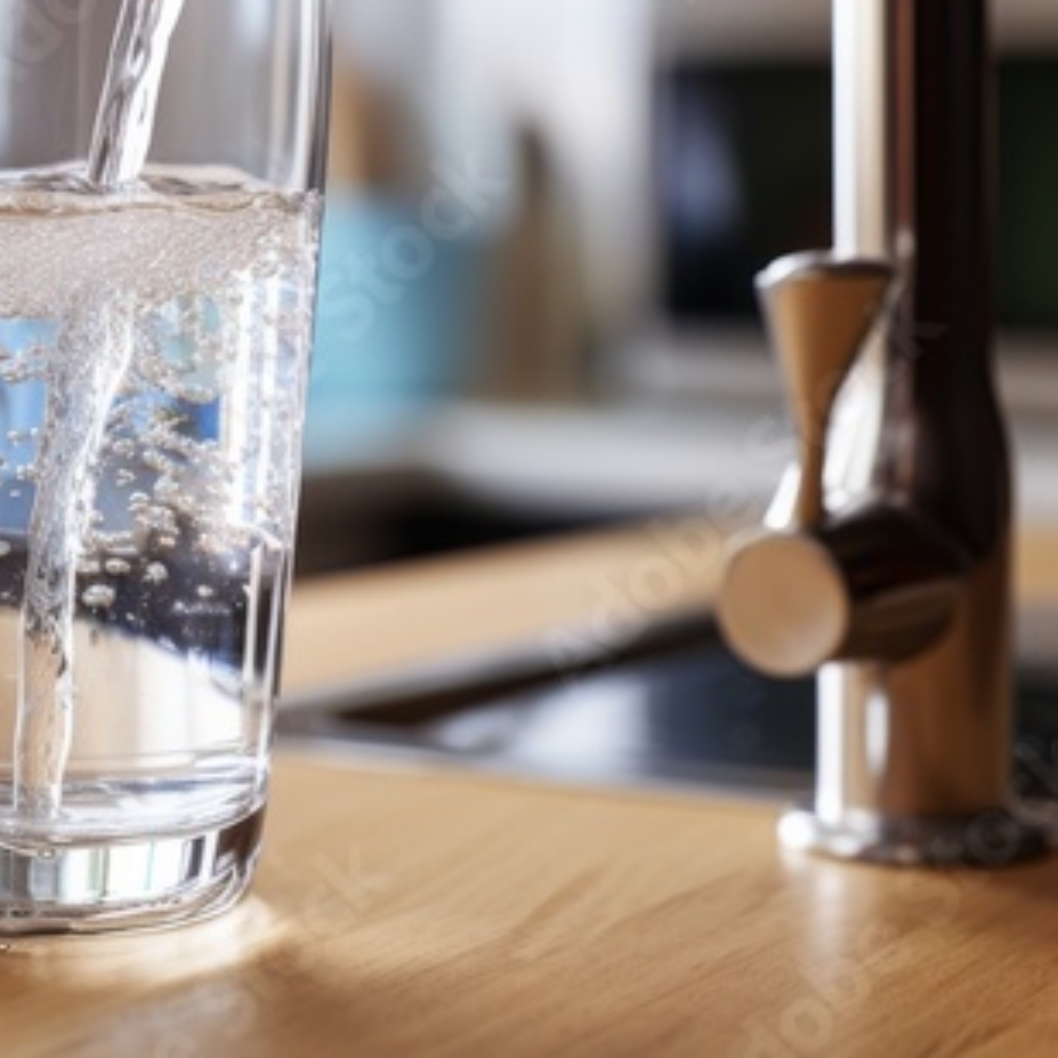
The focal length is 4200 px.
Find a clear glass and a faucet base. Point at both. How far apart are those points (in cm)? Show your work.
Clear glass: pixel (46, 388), depth ≈ 62.4 cm
Faucet base: pixel (915, 837), depth ≈ 71.0 cm
Gap in the image plane ≈ 16.5 cm
Depth gap = 71.0 − 62.4 = 8.6 cm
Distance = √(gap in the image plane² + depth gap²) = √(16.5² + 8.6²) = 18.6 cm
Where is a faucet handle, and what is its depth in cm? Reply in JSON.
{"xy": [816, 350], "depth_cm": 70.5}
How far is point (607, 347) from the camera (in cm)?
252.1
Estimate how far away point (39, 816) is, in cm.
62.9
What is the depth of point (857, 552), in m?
0.697
